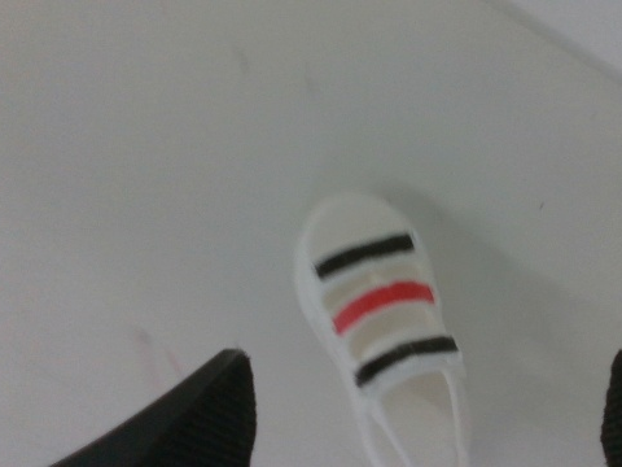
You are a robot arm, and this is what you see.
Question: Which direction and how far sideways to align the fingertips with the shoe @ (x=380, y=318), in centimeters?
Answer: 1.4 centimeters left.

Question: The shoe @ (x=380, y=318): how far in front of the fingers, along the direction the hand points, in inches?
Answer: 3.8 inches or so.

